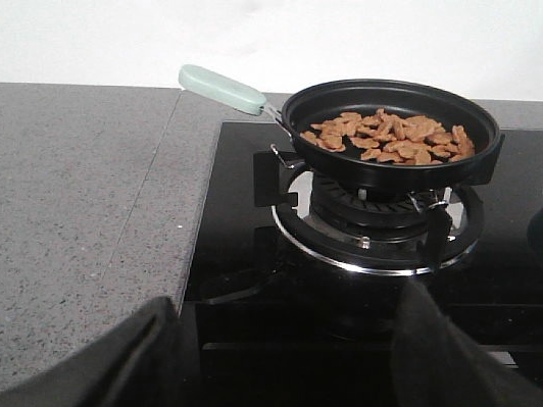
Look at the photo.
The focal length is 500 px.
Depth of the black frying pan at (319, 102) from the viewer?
About 44.3 cm
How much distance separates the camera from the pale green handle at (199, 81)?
About 35.7 cm
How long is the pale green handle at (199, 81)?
About 6.3 cm
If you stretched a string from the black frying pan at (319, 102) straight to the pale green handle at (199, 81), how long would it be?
About 12.4 cm
